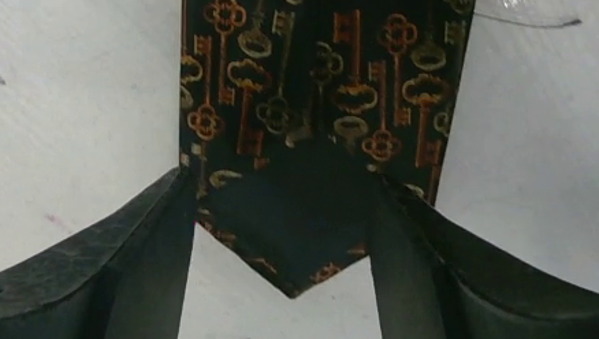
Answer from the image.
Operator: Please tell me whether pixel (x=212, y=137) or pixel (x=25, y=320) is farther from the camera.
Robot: pixel (x=212, y=137)
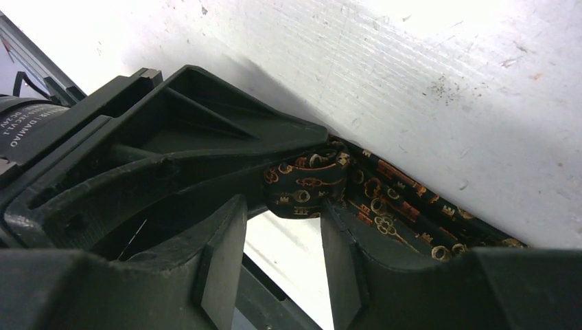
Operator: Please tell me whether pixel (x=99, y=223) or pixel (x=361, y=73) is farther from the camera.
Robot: pixel (x=361, y=73)
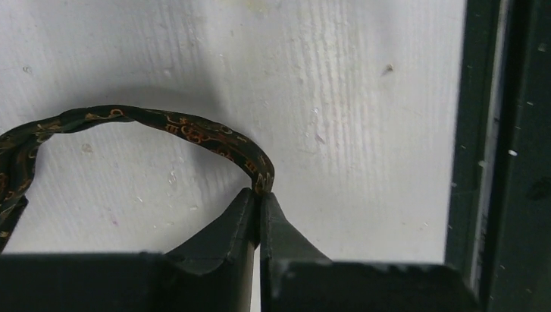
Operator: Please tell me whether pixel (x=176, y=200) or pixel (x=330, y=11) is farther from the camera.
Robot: pixel (x=176, y=200)
